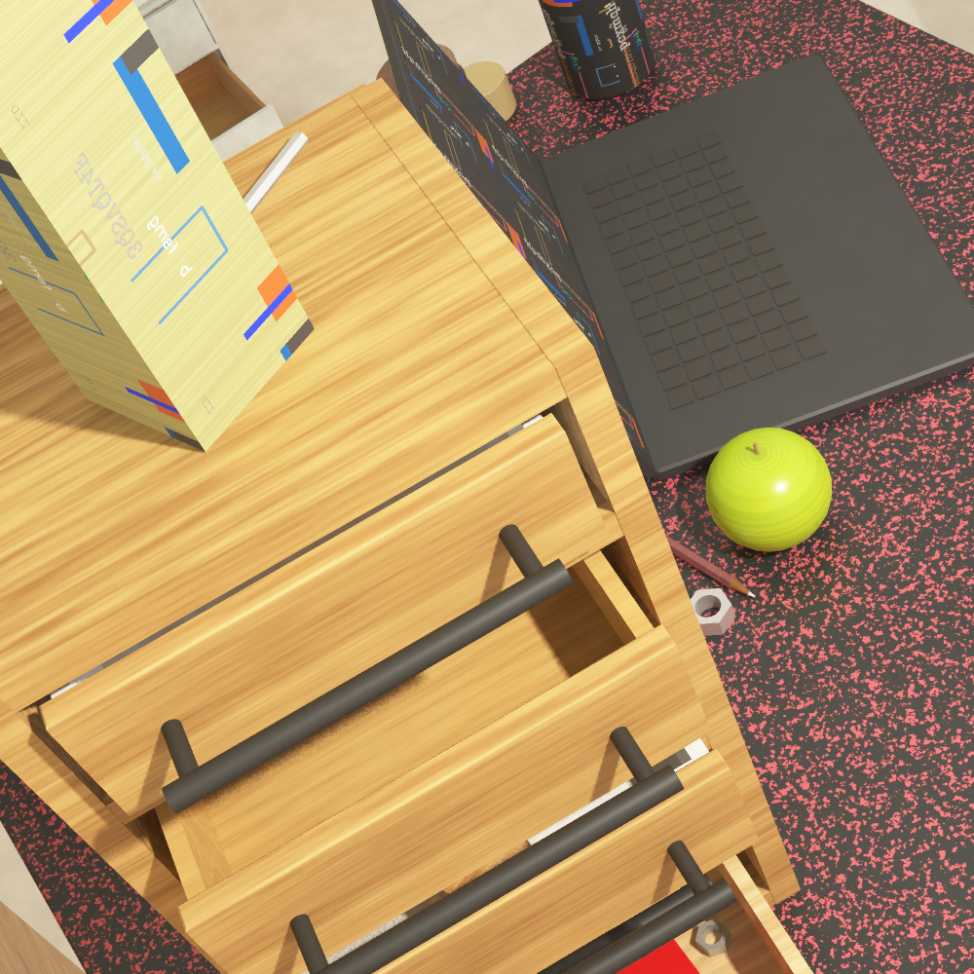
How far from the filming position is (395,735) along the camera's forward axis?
0.743 meters

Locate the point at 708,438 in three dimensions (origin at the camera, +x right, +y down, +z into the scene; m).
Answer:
(0.148, -0.032, 1.143)

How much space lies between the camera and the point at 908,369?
1.127 metres

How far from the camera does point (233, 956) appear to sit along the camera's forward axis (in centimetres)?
66.0

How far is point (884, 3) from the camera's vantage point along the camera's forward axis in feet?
9.024

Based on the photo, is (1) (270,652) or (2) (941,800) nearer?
(1) (270,652)

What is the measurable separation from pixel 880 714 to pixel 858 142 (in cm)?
48.6

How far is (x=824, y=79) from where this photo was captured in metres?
1.334

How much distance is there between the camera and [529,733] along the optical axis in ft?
2.124

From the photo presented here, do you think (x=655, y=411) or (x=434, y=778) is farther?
(x=655, y=411)

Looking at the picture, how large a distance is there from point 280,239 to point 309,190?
0.095 ft

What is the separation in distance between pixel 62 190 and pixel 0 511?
15.6cm

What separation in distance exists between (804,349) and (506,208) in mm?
226

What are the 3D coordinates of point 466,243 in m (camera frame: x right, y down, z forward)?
(-0.008, -0.095, 0.670)

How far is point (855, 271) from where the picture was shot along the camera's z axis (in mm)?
1197

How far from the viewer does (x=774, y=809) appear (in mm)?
973

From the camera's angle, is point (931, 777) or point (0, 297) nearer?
point (0, 297)
